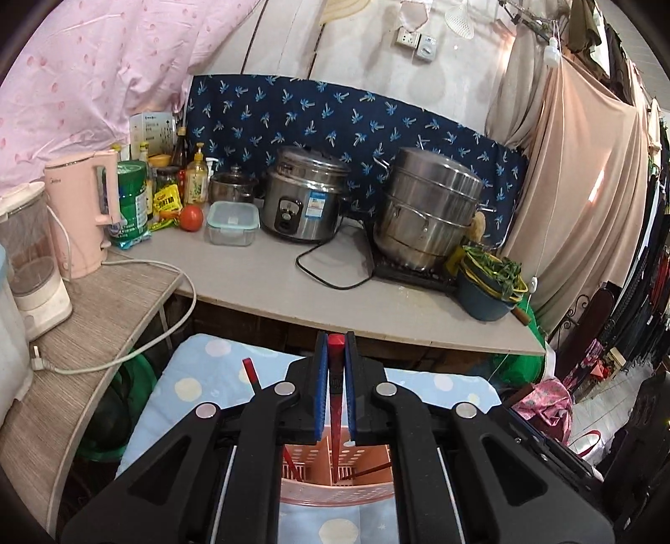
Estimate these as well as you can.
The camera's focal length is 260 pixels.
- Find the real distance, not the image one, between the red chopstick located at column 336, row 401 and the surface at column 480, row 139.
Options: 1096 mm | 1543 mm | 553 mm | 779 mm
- 1096 mm
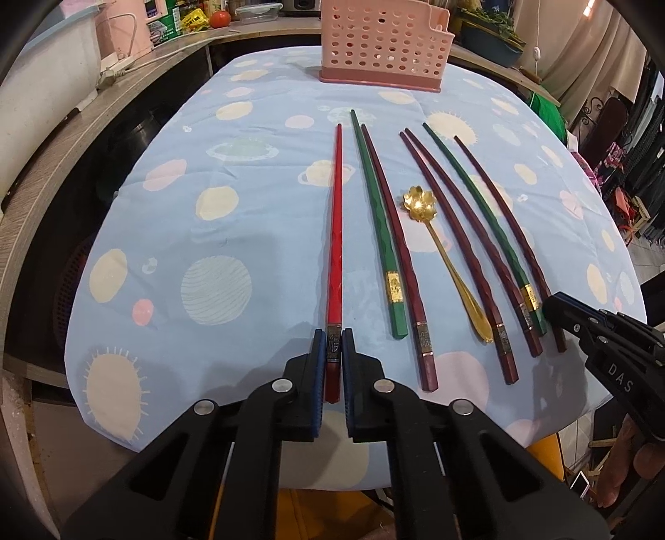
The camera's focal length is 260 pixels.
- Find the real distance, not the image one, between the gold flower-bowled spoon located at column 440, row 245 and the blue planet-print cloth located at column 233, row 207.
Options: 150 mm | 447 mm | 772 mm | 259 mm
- 150 mm
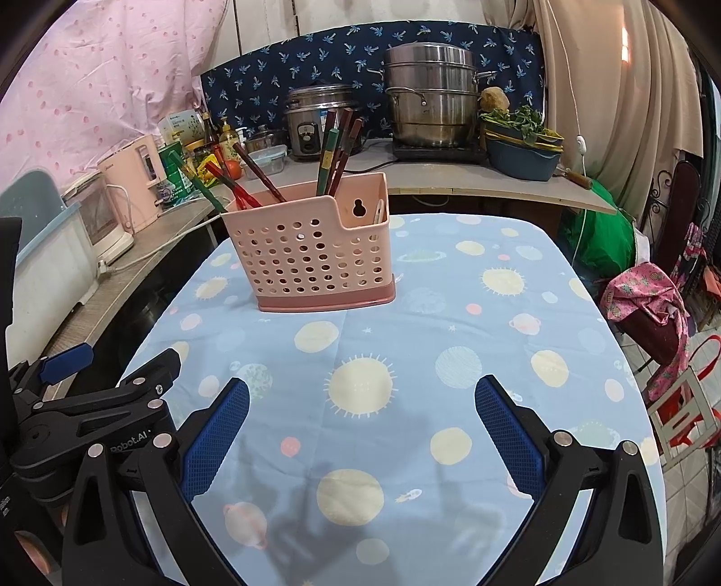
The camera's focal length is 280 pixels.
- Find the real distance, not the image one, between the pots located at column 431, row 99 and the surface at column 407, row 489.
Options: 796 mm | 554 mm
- 796 mm
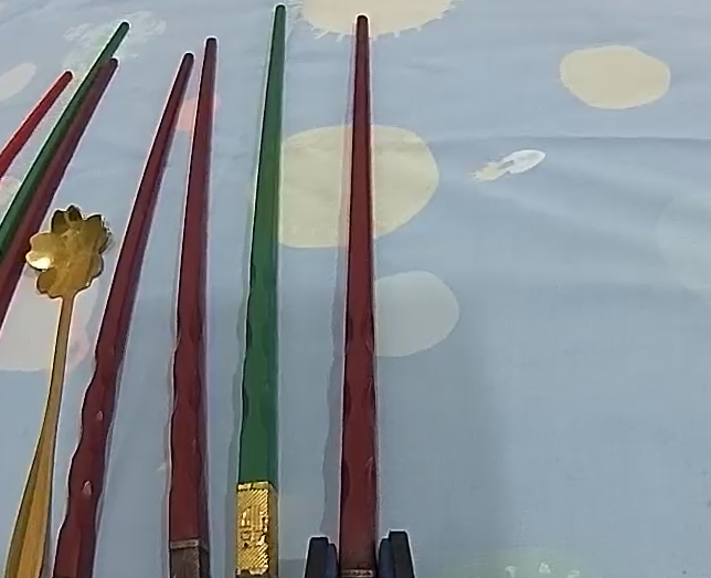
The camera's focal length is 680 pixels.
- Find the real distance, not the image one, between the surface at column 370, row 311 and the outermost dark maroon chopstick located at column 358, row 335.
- 7 mm.
